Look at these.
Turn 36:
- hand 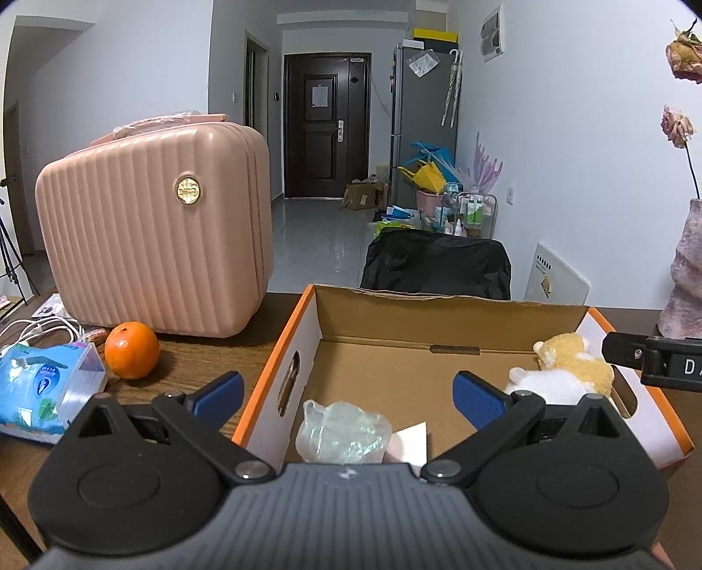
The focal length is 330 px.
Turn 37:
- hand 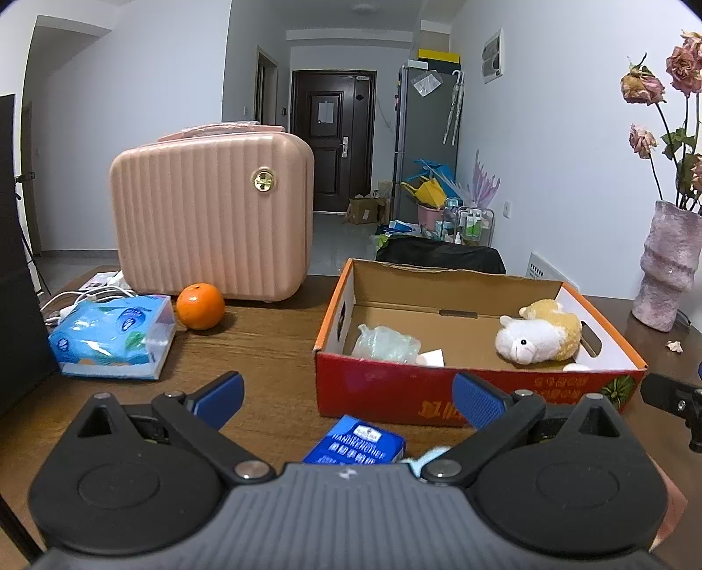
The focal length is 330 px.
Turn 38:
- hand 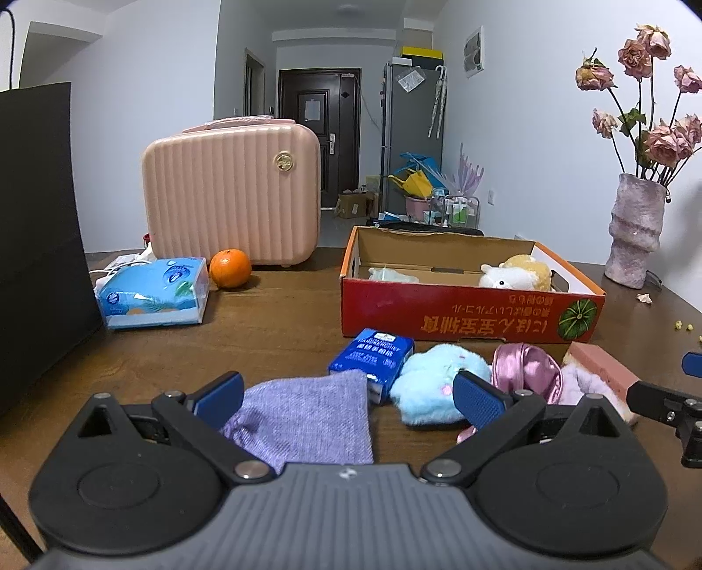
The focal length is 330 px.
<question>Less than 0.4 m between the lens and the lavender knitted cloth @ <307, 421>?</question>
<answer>yes</answer>
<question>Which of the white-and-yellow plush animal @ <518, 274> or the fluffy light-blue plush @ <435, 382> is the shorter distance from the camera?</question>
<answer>fluffy light-blue plush</answer>
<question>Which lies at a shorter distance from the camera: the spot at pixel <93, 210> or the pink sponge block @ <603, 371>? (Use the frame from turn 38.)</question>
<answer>pink sponge block @ <603, 371></answer>
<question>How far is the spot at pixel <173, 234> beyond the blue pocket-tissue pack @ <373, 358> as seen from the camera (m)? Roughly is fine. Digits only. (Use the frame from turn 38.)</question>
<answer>0.2</answer>
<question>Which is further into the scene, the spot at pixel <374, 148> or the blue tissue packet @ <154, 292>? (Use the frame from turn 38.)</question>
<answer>spot at pixel <374, 148></answer>
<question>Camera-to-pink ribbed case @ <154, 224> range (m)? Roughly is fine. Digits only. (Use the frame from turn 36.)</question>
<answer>0.3</answer>
